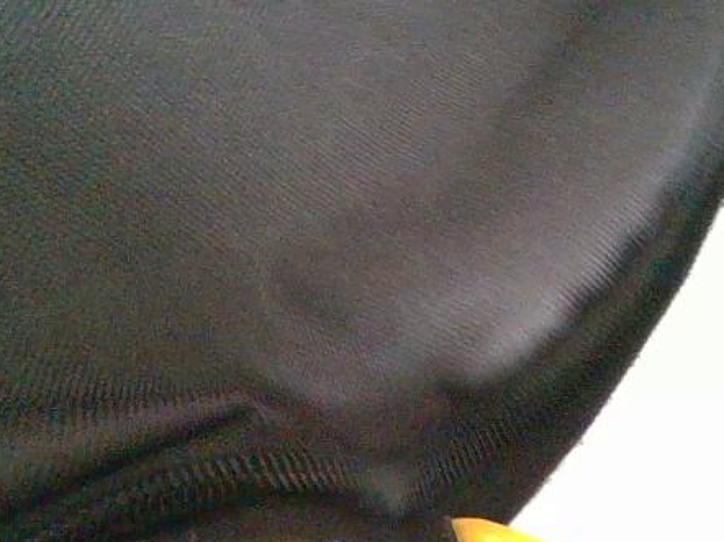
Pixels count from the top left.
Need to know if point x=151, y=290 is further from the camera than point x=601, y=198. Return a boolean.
False
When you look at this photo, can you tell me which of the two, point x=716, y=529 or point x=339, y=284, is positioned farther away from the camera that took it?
Point x=716, y=529
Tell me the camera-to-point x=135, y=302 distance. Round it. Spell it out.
Twelve centimetres
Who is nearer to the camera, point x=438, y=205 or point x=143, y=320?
Point x=143, y=320
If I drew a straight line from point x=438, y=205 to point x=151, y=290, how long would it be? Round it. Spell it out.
Six centimetres
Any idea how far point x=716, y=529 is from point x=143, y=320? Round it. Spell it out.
Thirty-two centimetres
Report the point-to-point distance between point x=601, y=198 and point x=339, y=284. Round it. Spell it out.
Seven centimetres
